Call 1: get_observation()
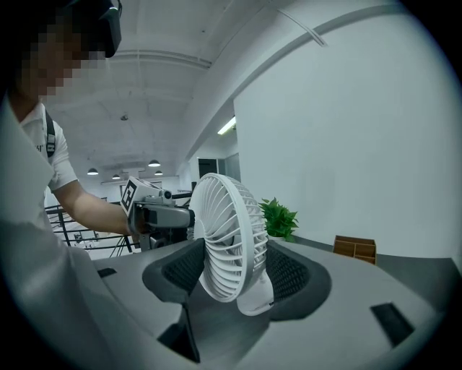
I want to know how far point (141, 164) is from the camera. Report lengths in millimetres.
Approximately 4752 mm.
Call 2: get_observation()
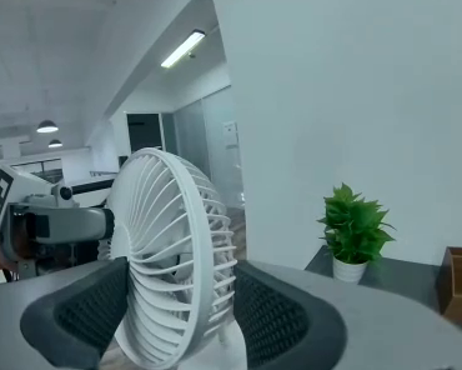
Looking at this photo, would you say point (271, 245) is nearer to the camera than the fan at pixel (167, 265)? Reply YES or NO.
NO
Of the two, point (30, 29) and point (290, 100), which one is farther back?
It would be point (30, 29).
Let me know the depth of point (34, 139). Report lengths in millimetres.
It's roughly 3371 mm from the lens.
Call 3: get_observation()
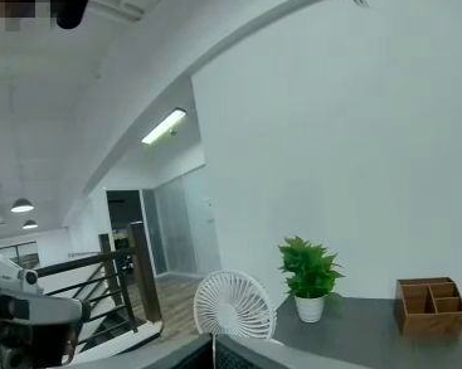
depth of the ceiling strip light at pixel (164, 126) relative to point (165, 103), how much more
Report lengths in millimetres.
1736 mm more distance.
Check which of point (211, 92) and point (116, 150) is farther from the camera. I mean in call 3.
Point (116, 150).
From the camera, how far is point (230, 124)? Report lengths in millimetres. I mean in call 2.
I'd estimate 3420 mm.
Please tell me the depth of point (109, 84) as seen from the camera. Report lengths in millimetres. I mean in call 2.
Around 2216 mm.
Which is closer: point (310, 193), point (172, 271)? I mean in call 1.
Point (172, 271), I think.
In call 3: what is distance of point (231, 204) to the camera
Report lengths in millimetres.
It's 1028 mm away.
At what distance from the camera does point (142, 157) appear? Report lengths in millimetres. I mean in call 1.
Looks like 4701 mm.
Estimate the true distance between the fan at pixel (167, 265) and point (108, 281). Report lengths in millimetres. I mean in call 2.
They're about 31 mm apart.
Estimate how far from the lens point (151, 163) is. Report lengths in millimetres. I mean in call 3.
Roughly 4752 mm.
